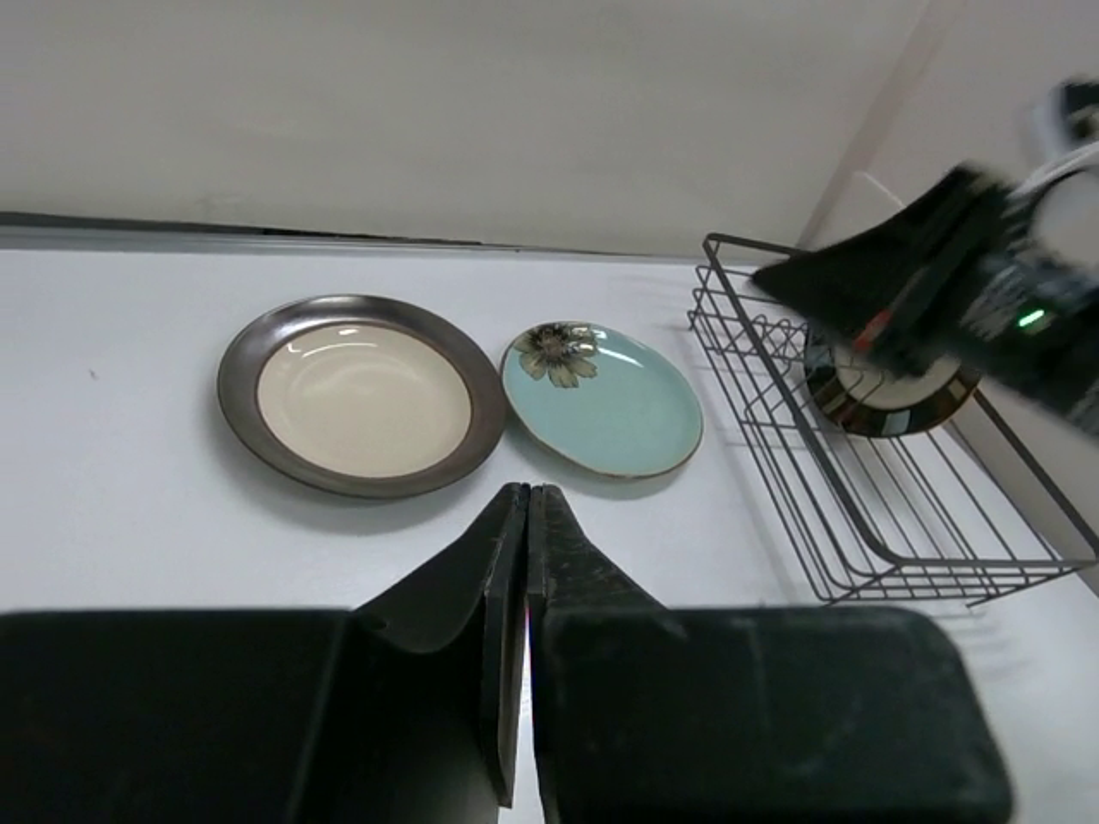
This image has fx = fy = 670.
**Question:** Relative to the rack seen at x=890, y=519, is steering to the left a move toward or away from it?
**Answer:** away from

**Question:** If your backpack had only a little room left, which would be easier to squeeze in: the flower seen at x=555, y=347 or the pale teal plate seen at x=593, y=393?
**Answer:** the flower

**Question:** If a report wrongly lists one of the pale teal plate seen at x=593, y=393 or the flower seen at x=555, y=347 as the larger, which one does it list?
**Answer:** the flower

